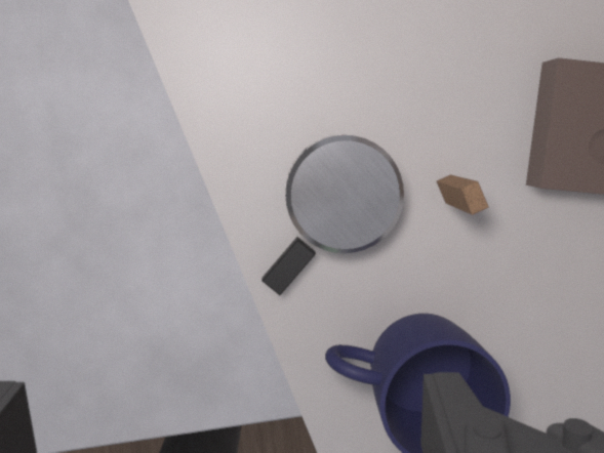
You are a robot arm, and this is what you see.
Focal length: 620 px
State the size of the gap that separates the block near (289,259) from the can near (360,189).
Approximately 5 millimetres
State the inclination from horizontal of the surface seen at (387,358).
Approximately 89 deg
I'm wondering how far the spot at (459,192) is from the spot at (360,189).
Approximately 69 millimetres
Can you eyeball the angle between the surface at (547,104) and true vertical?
Approximately 1 deg
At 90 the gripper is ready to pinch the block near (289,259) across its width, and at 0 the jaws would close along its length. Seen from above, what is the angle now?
Approximately 48 deg
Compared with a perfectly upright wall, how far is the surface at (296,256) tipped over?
Approximately 90 deg
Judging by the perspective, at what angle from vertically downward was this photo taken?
Approximately 9 deg
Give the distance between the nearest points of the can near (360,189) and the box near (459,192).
Approximately 31 millimetres
